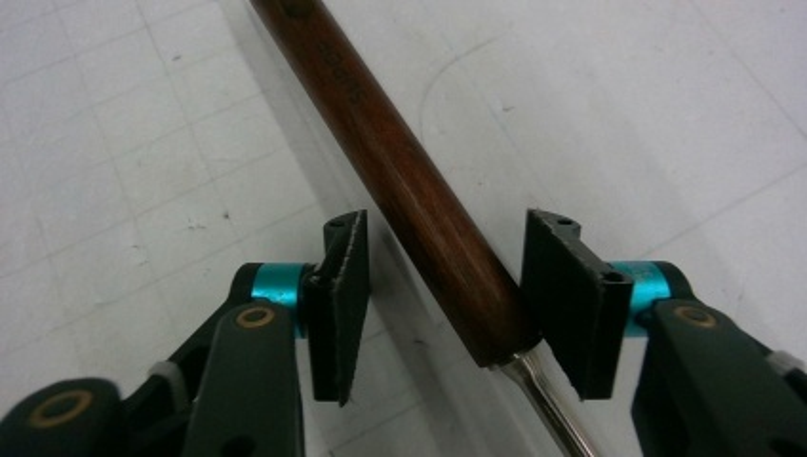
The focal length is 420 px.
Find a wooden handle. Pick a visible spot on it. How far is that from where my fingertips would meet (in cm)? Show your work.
Where the fingertips would meet: pixel (435, 252), depth: about 11.2 cm
Wooden handle: pixel (474, 290), depth: about 9.0 cm
Ahead = object depth - fingertip depth = 9.0 - 11.2 = -2.2 cm
Right of the fingertips: about 0.7 cm
Down from the fingertips: about 0.7 cm
Total distance = sqrt(ahead^2 + right^2 + down^2) = sqrt((-2.2)^2 + 0.7^2 + 0.7^2) = 2.4 cm
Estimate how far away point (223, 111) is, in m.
0.121
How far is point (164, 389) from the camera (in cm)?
5.8
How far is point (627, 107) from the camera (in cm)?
12.0
